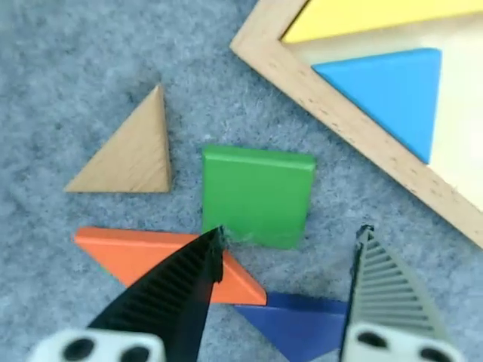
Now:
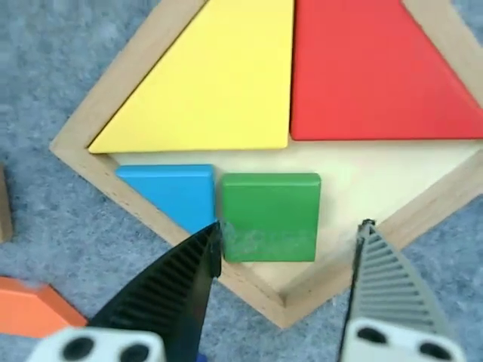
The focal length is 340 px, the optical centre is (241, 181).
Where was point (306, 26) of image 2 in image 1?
out of view
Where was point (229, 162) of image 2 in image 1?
[454, 38]
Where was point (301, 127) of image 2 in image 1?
out of view
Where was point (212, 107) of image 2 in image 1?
out of view
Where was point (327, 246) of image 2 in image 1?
out of view
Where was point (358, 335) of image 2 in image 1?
on the gripper
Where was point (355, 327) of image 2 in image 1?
on the gripper
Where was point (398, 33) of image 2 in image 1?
out of view
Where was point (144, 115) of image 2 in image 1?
out of view
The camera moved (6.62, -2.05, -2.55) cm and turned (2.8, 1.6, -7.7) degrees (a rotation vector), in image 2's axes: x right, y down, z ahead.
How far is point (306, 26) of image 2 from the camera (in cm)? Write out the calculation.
Same point in image 1: out of view, so can't triangulate
Depth by eye ≈ 9.9 cm
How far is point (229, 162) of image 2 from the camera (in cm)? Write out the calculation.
Same point in image 1: (454, 38)
Lens distortion: small
Without the rotation = (454, 38) rotated by (-2.8, -1.6, 7.7) degrees = (453, 87)
Parallax in x = 453 - 229 = 224 px
Pixels from centre = 453 - 241 = 212 px
Depth = (focal length × move right - pixels from centre × move ahead) / parallax = (340 × 6.62 - 212 × (-2.55)) / 224 = (2250.8 - (-540.6)) / 224 = 2791.4 / 224 = 12.5 cm
